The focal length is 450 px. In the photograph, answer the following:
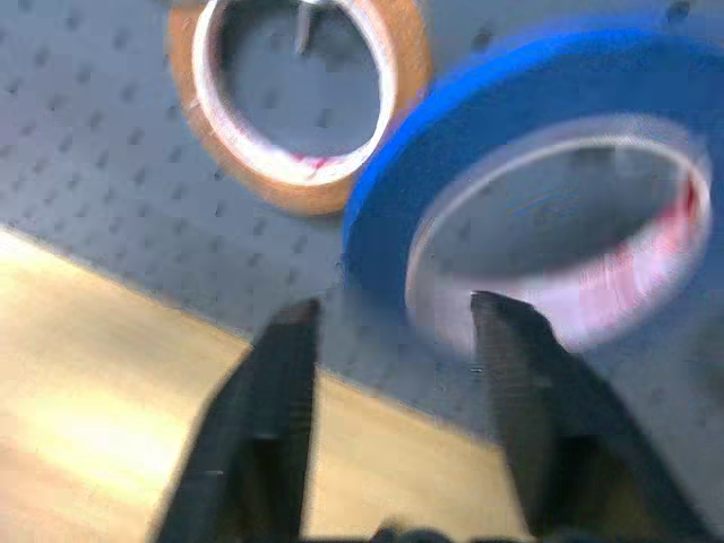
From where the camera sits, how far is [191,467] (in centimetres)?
6.3

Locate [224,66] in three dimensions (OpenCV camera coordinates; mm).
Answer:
(-53, -82, 177)

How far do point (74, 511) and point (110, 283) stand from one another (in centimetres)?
14.6

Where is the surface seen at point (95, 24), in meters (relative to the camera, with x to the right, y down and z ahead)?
(-0.108, -0.103, 0.182)

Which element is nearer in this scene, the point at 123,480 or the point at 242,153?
the point at 242,153

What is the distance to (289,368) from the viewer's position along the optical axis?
0.07 metres

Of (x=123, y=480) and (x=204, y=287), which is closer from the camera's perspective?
(x=123, y=480)

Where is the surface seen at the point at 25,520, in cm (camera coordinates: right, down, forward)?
(-16.3, 12.3, 21.7)

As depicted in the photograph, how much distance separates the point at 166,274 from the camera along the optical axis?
28.3 cm

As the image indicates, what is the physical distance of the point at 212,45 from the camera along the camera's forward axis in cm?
16.8

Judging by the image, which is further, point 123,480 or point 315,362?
point 123,480

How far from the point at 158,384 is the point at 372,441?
0.14m

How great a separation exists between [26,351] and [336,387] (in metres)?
0.19

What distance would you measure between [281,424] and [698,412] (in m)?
0.25

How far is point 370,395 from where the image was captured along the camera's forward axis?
30.1 cm

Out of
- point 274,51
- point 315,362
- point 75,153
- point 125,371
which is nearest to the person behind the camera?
point 315,362

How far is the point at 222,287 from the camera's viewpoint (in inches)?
10.85

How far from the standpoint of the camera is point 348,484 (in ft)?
0.85

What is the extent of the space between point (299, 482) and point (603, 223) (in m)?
0.15

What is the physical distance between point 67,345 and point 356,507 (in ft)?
0.66

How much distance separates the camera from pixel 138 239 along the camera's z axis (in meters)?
0.27

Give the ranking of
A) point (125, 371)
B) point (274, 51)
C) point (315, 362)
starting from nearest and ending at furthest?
1. point (315, 362)
2. point (274, 51)
3. point (125, 371)

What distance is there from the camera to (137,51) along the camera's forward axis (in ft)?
0.60
